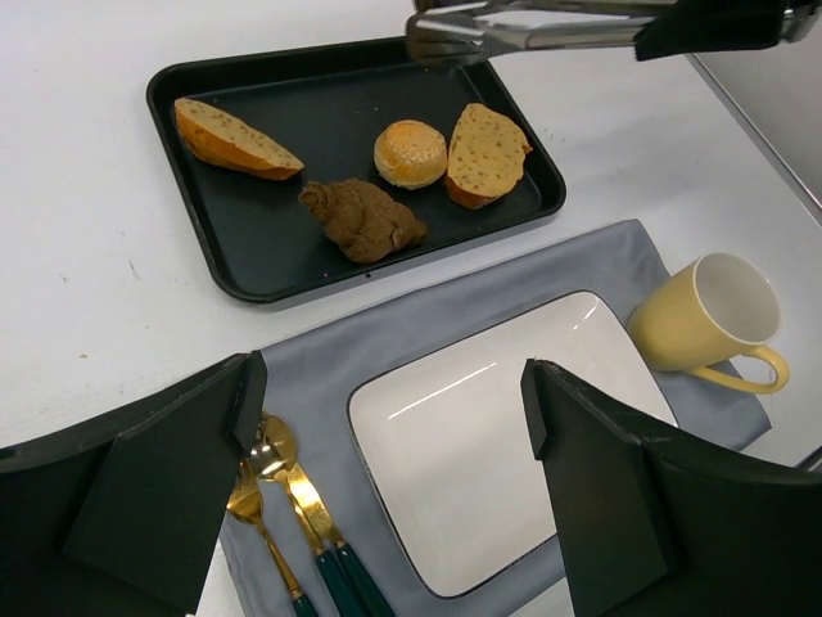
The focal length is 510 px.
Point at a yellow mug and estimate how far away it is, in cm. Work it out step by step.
Position in the image: (740, 302)
Opposite edges: (702, 376), (732, 254)
Size in the image = √((732 - 702)² + (376 - 254)²) = 126 px
Physical size ≈ 10.7 cm
Depth = focal length · physical size / size in the image = 510 · 10.7 / 126 = 43.3 cm
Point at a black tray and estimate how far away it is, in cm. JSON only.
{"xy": [324, 102], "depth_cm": 49.0}
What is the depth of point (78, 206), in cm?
38.7
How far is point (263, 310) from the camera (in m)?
0.391
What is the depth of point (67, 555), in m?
0.072
